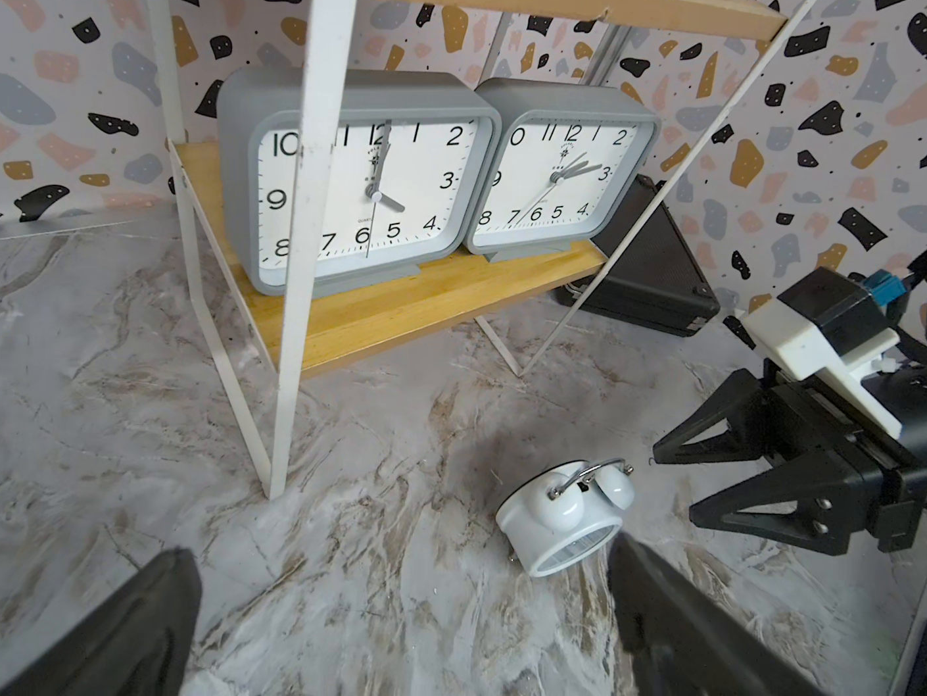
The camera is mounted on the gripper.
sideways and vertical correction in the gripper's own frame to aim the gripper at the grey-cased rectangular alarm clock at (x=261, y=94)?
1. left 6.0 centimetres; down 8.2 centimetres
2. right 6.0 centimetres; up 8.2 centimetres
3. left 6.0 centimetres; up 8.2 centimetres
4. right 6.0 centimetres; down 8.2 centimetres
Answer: 3
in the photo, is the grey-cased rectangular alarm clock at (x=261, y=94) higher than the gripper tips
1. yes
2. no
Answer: 1
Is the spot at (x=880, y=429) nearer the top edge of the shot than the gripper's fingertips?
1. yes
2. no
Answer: 1
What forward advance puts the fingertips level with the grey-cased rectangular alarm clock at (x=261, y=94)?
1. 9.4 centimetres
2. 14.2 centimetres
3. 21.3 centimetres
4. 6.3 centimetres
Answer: 2
